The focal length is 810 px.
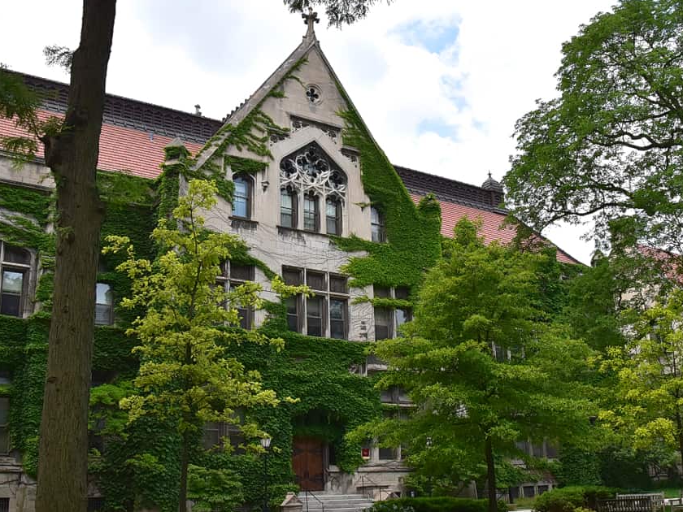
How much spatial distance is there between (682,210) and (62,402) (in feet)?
57.0

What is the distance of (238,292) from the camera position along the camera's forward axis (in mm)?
18054

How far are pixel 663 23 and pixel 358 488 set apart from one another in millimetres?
19419

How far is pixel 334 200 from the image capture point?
34606mm

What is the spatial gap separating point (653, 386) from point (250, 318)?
14620mm

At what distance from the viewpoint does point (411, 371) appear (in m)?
21.5

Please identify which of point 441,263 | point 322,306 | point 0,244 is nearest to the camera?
point 441,263

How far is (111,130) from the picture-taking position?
1355 inches

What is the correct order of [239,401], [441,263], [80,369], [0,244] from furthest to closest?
1. [0,244]
2. [441,263]
3. [239,401]
4. [80,369]

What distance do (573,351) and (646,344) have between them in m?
7.42

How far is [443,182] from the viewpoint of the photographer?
45.4 metres

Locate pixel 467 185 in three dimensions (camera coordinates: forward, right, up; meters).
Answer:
(46.69, 7.27, 4.08)

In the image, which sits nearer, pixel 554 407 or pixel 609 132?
pixel 554 407

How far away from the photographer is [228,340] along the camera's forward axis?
1935 centimetres

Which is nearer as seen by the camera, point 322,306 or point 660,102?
point 660,102

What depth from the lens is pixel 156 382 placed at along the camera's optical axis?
17.0 metres

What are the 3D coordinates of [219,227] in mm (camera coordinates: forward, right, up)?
(30602, -4651, 1099)

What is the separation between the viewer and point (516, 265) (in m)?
22.4

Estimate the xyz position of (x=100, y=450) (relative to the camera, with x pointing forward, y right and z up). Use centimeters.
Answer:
(2737, -815, -658)

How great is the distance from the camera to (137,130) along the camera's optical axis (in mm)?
35457

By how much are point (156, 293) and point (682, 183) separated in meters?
13.3

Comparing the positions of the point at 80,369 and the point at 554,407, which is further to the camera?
the point at 554,407

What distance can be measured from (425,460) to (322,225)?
49.0 feet
